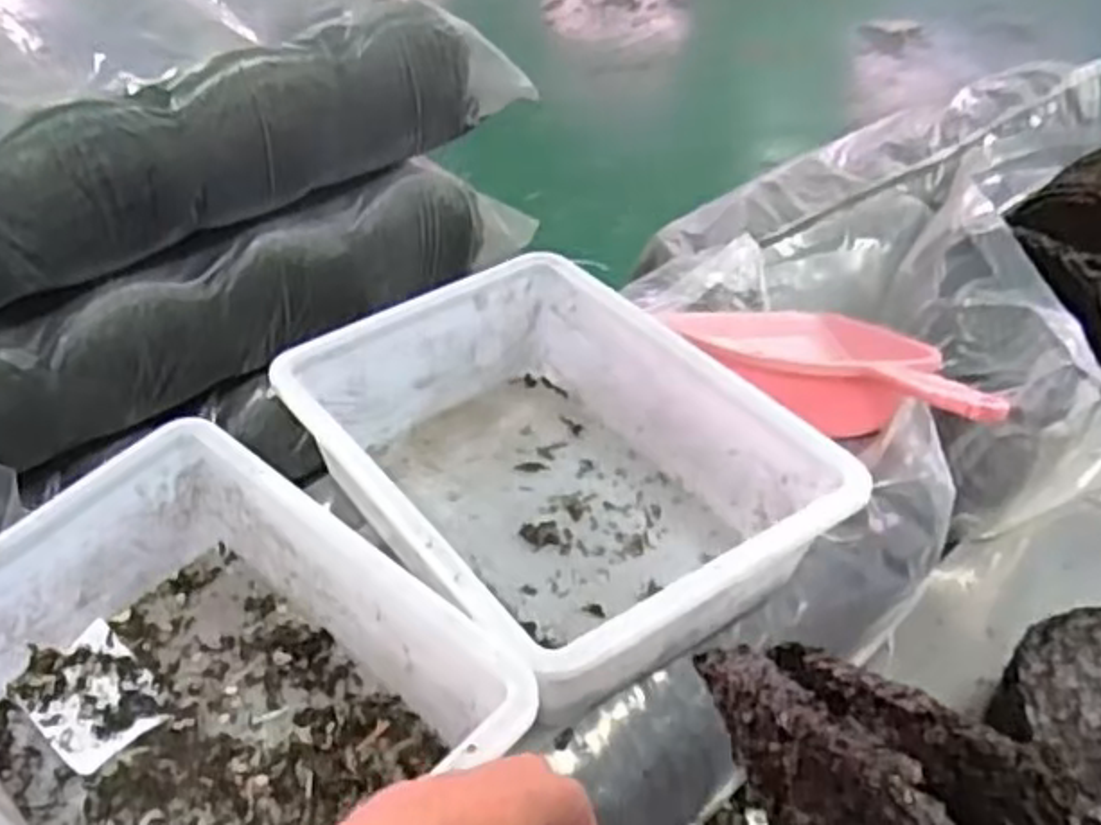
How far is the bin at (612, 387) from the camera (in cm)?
78.3
